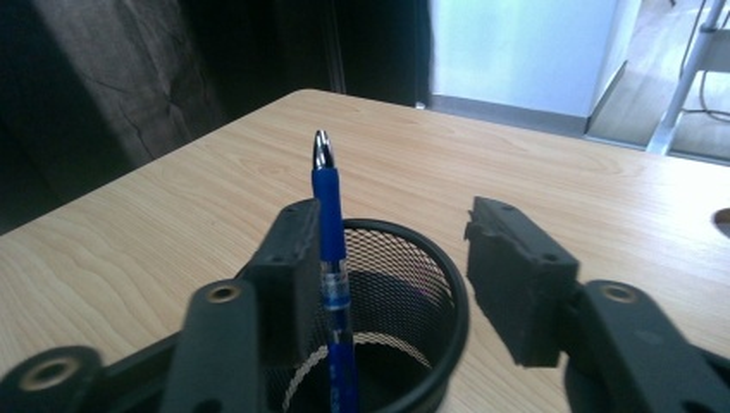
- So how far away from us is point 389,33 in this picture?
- Looks like 136.2 centimeters.
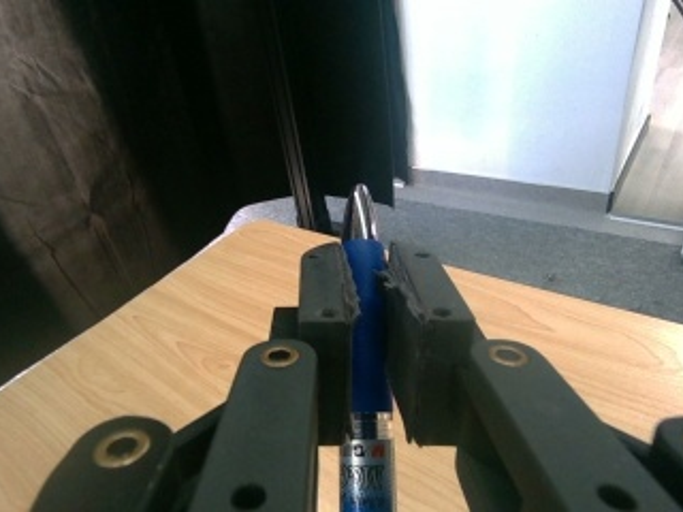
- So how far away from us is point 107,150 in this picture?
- Looks like 109.8 centimeters.
